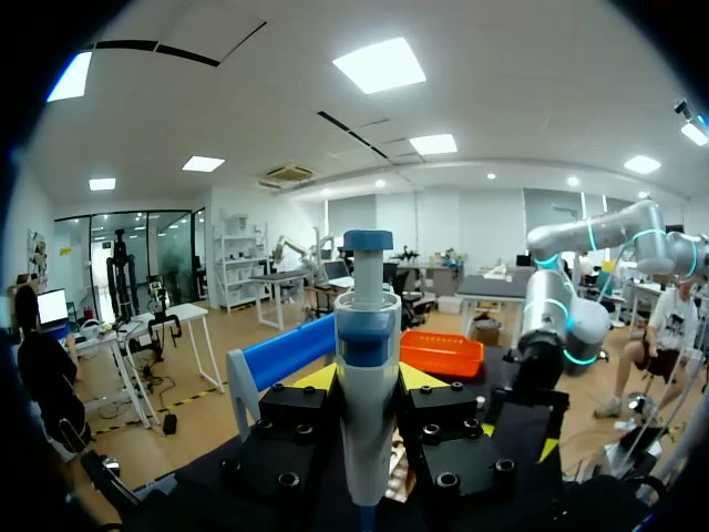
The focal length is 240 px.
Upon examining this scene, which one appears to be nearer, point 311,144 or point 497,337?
point 497,337

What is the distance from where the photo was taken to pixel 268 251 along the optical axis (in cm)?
516.8

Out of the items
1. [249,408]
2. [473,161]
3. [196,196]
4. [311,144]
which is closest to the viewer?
[249,408]

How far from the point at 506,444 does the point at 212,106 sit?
292.4cm

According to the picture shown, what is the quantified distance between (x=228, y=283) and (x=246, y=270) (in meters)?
0.55

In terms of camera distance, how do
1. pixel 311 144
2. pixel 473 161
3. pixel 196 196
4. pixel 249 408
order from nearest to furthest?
pixel 249 408 → pixel 311 144 → pixel 473 161 → pixel 196 196

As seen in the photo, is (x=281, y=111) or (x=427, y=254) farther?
(x=427, y=254)

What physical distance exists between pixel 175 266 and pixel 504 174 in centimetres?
740.8

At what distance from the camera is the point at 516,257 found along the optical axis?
14.001 feet

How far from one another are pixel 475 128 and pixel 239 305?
5177mm

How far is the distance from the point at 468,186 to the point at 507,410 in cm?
536.5

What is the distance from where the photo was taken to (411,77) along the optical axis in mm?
1392

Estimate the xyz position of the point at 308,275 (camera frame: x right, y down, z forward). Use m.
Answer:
(-0.818, -0.026, 3.321)

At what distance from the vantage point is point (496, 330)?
2208 mm

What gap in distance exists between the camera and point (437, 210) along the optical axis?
5.14 m

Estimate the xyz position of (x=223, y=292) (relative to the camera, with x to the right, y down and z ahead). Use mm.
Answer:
(-2835, 295, 4082)

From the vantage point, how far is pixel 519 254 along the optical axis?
4445mm

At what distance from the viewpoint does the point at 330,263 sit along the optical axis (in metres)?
2.64

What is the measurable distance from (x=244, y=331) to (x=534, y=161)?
17.325ft

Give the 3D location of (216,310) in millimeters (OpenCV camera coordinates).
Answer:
(-3012, 680, 4051)

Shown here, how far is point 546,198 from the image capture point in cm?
397.5

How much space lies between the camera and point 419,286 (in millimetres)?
4404

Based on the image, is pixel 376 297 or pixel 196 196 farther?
pixel 196 196
